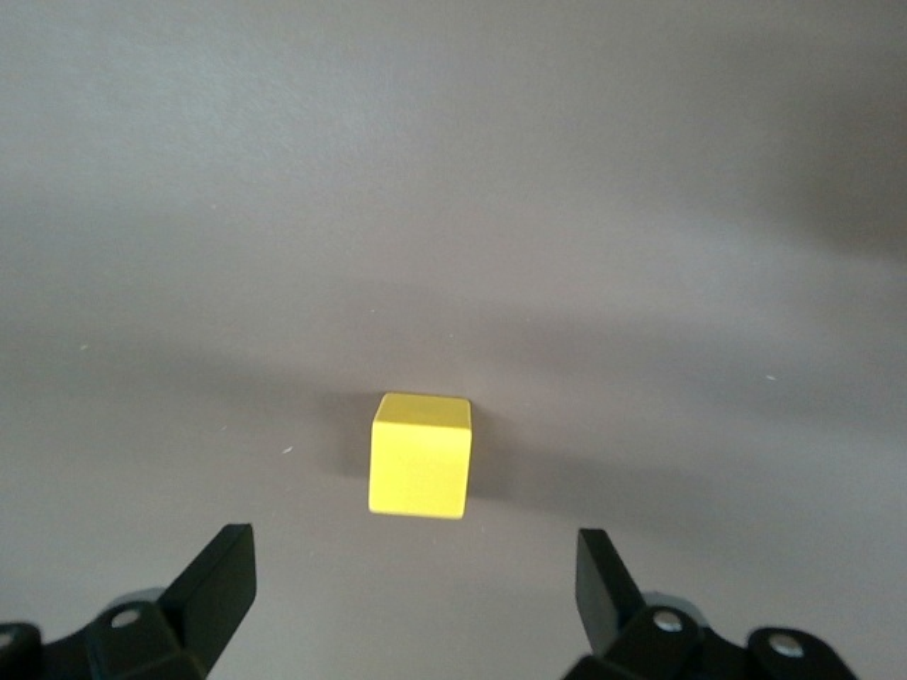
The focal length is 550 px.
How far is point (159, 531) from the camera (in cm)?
33.9
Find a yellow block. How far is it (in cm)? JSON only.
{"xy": [420, 431], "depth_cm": 27.4}
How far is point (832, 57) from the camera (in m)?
0.28
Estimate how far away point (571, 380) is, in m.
0.32
